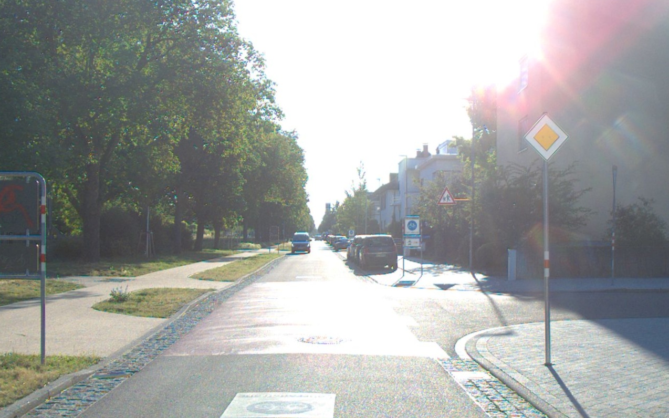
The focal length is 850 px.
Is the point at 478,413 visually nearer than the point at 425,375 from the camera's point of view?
Yes

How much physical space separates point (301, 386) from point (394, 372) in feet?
4.95

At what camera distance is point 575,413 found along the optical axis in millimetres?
7660

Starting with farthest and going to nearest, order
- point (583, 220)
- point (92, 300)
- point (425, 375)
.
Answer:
point (583, 220)
point (92, 300)
point (425, 375)

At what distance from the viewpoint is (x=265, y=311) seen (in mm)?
17493

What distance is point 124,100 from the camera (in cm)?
3201

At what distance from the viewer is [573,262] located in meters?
28.0

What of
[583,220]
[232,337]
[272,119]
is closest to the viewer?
[232,337]

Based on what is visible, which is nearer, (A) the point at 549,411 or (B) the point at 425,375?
(A) the point at 549,411

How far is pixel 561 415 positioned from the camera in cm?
758

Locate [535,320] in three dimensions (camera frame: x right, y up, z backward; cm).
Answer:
(388, -206, -1622)

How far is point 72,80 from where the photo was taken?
90.8 ft

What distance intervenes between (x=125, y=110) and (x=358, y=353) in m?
25.9

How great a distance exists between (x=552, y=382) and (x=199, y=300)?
1194 cm

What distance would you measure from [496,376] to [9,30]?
2256 cm

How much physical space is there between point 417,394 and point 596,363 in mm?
2964

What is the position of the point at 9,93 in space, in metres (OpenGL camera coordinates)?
(-8.93, 3.03, -23.64)

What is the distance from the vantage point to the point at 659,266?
27.5 m

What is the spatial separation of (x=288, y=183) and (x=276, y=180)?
931mm

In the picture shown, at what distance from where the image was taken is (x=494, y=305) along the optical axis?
61.9ft

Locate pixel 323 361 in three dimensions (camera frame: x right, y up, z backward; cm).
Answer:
(-15, -187, -1091)

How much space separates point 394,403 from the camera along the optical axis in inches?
321

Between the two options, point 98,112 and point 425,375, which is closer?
point 425,375
